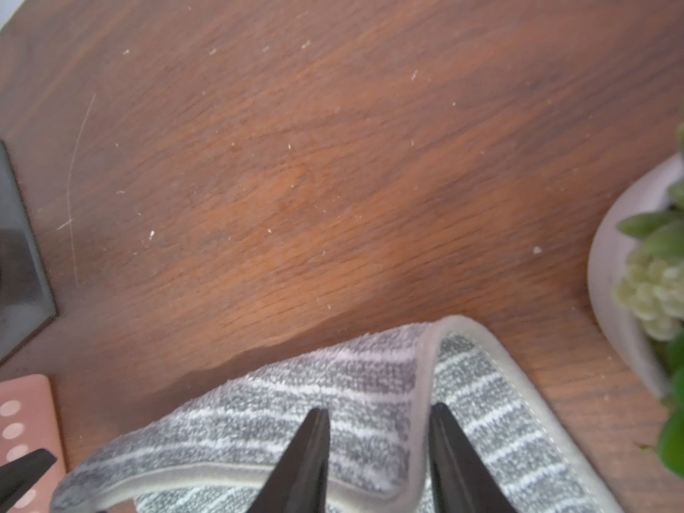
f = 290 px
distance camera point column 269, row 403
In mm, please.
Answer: About 140 mm.
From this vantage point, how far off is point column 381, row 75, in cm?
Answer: About 12.8 cm.
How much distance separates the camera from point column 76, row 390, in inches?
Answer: About 9.3 in.
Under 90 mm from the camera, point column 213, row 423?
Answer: No.
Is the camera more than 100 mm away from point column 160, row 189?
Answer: Yes.
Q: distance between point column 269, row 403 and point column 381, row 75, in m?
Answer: About 0.151 m.
